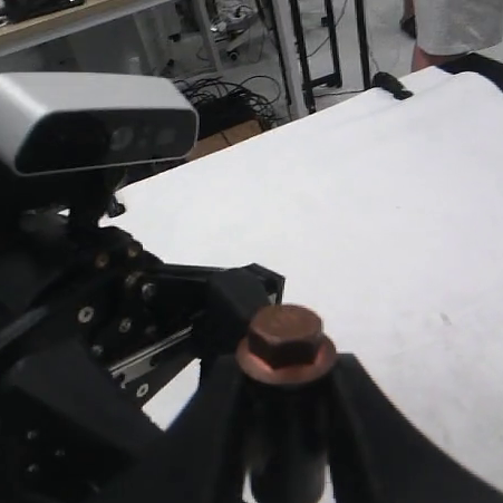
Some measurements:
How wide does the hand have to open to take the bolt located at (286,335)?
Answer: about 0.6in
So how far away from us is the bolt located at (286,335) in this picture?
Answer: about 4.1in
